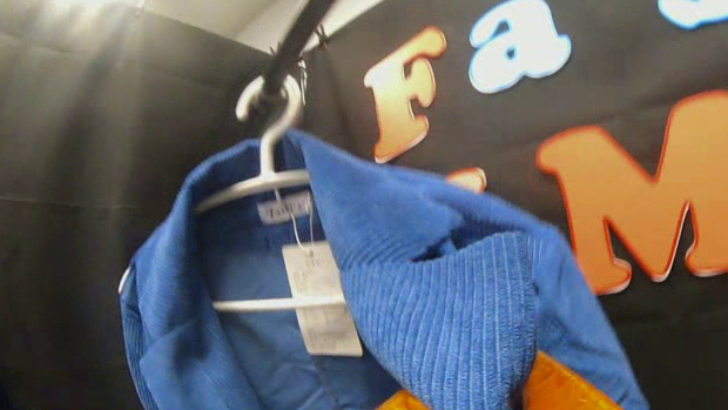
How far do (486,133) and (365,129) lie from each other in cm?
37.7

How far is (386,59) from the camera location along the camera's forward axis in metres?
0.94

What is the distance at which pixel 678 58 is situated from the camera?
394 mm

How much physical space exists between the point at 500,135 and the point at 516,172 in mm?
90

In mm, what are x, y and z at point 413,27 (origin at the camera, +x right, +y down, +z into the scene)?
(102, -522, 876)

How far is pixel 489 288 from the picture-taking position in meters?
0.12

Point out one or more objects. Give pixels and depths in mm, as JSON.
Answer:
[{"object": "blue jacket", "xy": [435, 303], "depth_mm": 123}]

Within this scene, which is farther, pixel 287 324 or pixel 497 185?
pixel 497 185

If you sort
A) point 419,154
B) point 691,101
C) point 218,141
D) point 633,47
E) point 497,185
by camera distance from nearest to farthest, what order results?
1. point 691,101
2. point 633,47
3. point 497,185
4. point 419,154
5. point 218,141

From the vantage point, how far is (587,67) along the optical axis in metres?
0.53

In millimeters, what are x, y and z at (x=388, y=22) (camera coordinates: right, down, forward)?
(35, -582, 959)

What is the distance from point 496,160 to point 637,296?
0.39 m

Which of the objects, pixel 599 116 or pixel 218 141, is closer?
pixel 599 116

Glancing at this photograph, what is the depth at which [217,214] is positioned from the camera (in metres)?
0.29

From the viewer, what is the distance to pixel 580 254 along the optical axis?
0.56m

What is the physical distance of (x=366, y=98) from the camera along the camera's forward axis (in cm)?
98.9

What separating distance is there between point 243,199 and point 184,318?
11.5 cm

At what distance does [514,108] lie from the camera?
651mm
